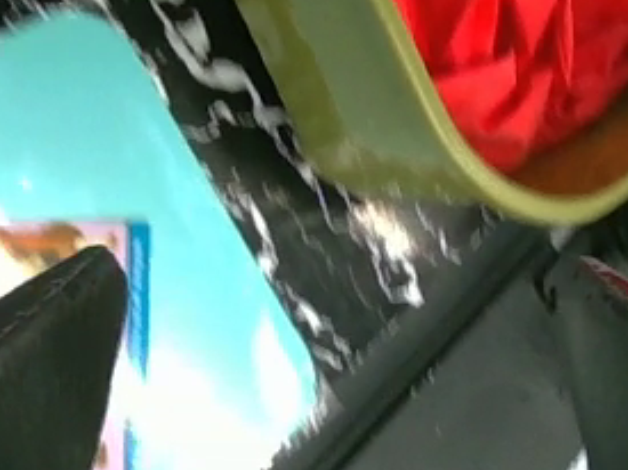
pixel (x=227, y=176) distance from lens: 48.2 cm
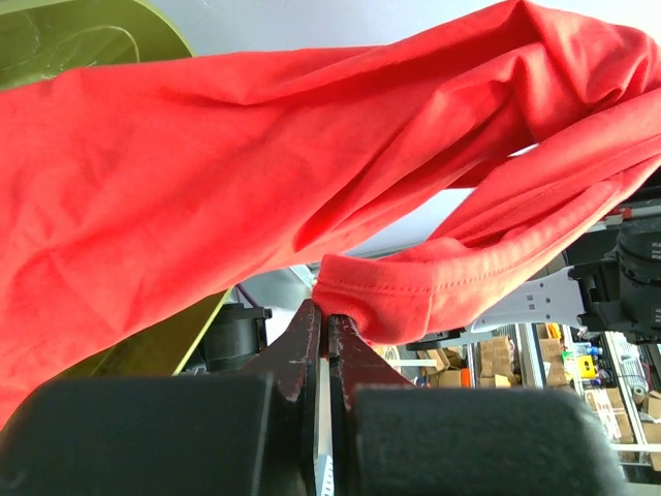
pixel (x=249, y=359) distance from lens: 8.8 cm
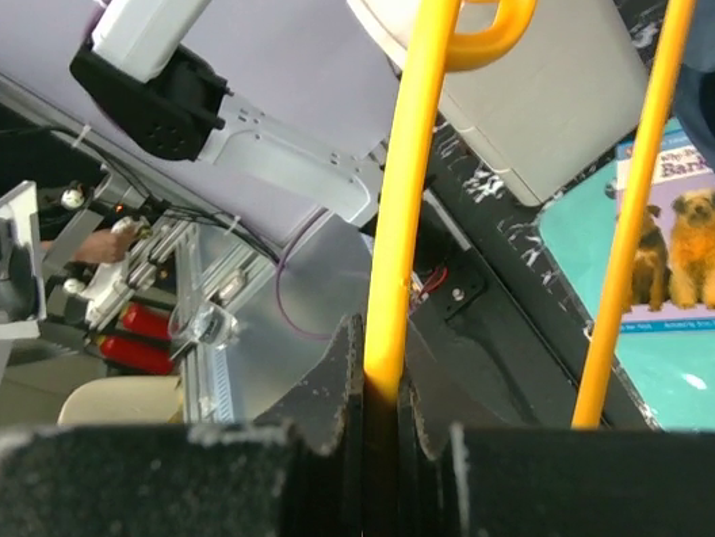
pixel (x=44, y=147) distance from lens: 76.5 cm
